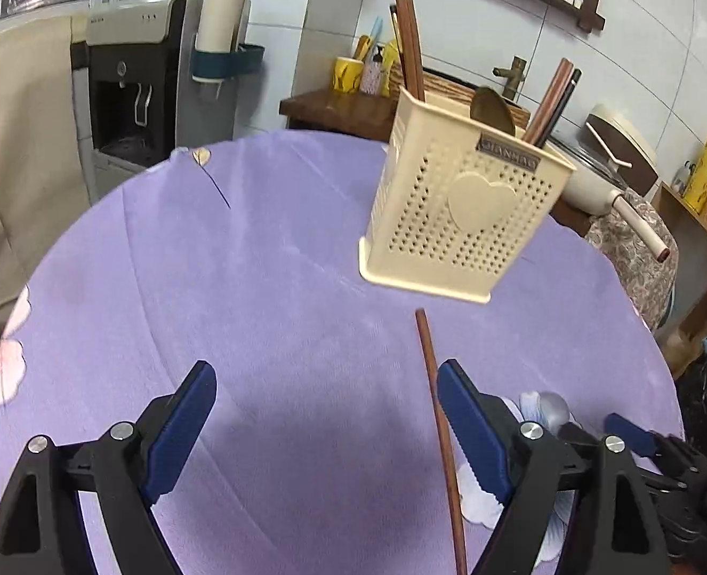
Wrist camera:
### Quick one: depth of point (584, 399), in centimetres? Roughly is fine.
Roughly 24 centimetres.

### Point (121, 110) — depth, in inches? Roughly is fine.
About 22 inches from the camera.

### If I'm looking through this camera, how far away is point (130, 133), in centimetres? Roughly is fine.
The camera is 60 centimetres from point (130, 133).

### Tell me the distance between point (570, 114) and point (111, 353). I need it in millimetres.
That's roughly 1274 millimetres.

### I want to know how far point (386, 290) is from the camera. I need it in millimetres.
Point (386, 290) sits about 277 millimetres away.

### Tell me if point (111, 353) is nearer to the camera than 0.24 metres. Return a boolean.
true

